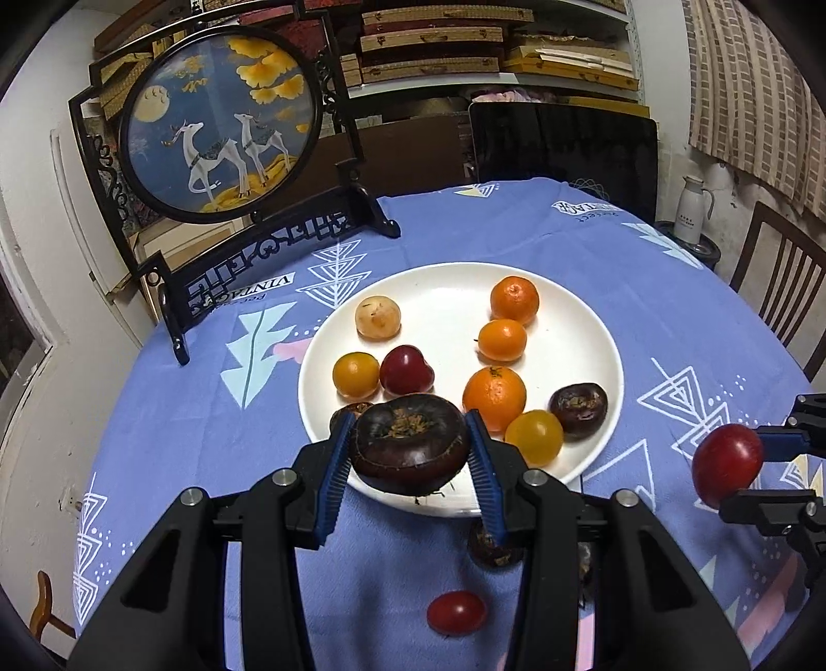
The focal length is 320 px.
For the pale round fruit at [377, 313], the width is 4.2 cm.
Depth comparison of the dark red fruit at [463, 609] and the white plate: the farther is the white plate.
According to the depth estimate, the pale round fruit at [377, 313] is 28.0 cm from the camera.
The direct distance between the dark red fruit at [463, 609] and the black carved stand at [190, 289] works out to 48.0 cm.
